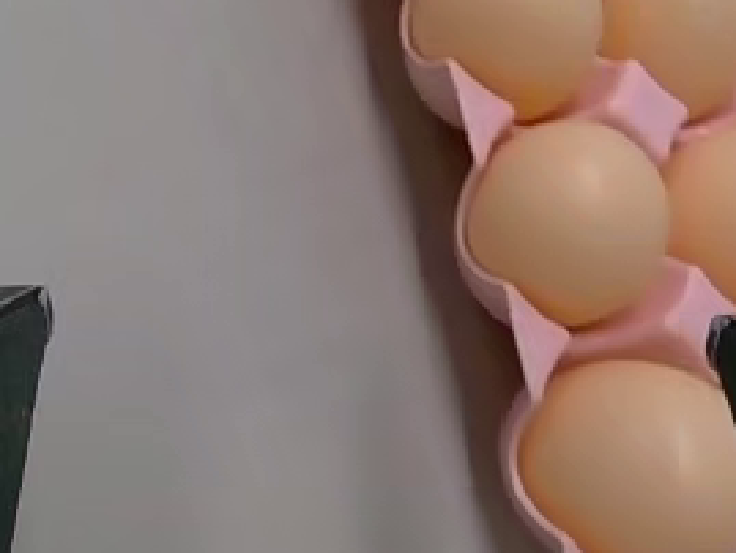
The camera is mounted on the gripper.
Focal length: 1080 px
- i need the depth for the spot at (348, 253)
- The spot at (348, 253) sits about 23.0 centimetres away.
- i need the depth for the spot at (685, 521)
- The spot at (685, 521) sits about 19.4 centimetres away.
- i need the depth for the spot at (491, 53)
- The spot at (491, 53) sits about 21.6 centimetres away.
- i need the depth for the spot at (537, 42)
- The spot at (537, 42) sits about 21.7 centimetres away.
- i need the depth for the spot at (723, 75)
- The spot at (723, 75) sits about 24.6 centimetres away.
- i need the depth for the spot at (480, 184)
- The spot at (480, 184) sits about 21.4 centimetres away.
